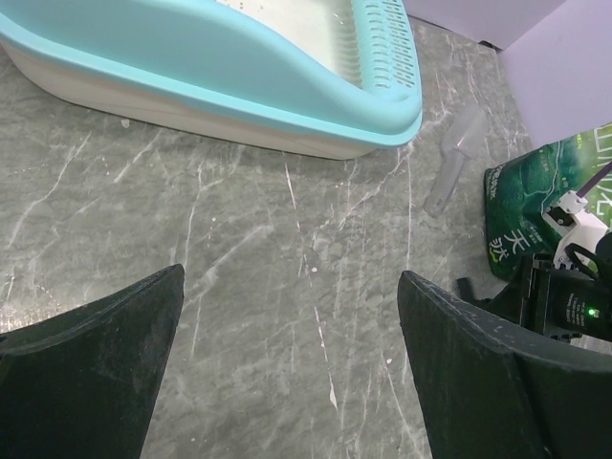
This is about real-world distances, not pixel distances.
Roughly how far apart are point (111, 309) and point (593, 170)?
61.1cm

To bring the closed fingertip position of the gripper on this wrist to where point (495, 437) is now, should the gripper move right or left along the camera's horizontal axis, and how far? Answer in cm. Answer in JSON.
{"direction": "right", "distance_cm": 4.4}

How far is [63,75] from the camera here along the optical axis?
311 mm

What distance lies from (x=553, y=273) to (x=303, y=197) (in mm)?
284

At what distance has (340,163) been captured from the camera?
0.510 meters

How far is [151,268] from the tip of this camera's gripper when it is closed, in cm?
25.0

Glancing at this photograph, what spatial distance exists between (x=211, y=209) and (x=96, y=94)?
0.496 ft

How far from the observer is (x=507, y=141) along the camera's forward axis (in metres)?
0.738

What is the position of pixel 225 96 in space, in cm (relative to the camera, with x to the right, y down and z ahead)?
(-7.2, -12.4, 34.0)

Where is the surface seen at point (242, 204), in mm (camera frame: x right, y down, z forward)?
(-70, -31, 422)

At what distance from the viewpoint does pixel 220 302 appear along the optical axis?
37.7 cm

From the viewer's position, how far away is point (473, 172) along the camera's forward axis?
25.57 inches

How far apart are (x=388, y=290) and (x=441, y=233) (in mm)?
145

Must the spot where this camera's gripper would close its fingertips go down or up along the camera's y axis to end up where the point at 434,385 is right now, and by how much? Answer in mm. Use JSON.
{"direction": "down", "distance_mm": 27}

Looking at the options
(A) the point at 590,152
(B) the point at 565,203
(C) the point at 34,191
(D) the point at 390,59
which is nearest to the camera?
(C) the point at 34,191

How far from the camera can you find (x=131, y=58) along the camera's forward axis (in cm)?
29.9

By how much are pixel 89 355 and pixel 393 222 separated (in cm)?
47.1

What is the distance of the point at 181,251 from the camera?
374 millimetres

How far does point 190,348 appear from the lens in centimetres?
35.0

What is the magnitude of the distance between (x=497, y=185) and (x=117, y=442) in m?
0.628

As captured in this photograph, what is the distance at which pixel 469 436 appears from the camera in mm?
84

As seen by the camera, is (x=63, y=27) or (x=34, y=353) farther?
(x=63, y=27)

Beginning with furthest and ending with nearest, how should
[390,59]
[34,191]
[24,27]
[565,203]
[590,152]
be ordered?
[590,152] > [390,59] > [565,203] > [34,191] > [24,27]

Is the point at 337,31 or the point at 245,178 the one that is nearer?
the point at 245,178

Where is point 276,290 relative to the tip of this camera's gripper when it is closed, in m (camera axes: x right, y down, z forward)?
(-0.024, 0.046, 0.259)

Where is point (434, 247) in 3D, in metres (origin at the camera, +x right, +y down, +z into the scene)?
(0.189, 0.022, 0.545)

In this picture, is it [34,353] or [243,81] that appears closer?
[34,353]
